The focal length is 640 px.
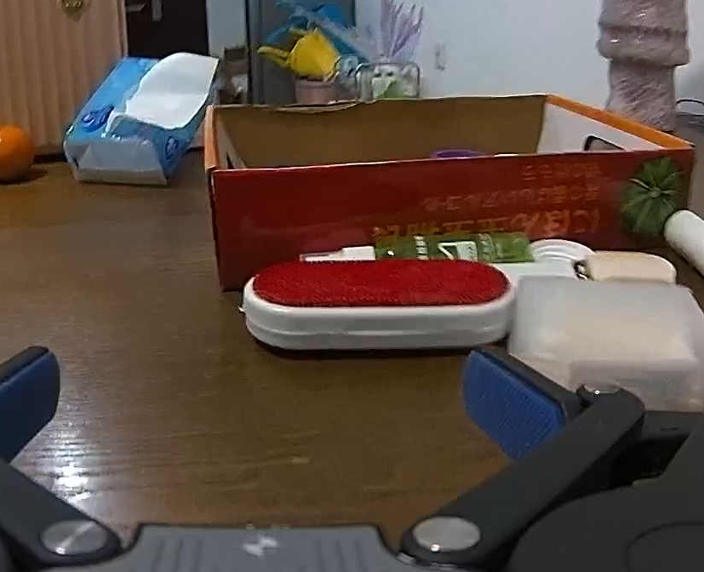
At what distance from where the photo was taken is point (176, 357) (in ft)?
0.95

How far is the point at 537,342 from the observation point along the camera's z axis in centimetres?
23.4

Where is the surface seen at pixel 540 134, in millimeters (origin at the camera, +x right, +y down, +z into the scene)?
(187, -142, 593)

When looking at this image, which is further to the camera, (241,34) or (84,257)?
(241,34)

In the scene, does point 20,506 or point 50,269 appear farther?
point 50,269

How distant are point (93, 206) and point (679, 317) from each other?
0.44 m

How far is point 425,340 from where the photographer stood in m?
0.29

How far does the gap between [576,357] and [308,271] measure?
141 mm

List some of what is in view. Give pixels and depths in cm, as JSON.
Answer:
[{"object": "red box", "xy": [437, 198], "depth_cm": 35.6}, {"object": "worktop", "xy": [114, 275], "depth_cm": 37.1}]

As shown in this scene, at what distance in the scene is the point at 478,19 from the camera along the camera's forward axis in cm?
174.2

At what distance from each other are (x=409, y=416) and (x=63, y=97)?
54.4 cm

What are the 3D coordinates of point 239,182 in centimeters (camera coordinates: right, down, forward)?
(-5.9, -5.4, 32.8)

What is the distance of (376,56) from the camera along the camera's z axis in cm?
275.2

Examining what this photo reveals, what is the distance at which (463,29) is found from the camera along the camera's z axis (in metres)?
1.86

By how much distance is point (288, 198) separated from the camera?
0.34m

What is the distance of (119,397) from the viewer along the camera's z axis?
259 mm

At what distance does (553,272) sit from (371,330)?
10.5cm

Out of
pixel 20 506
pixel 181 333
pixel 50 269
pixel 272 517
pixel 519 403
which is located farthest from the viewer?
pixel 50 269
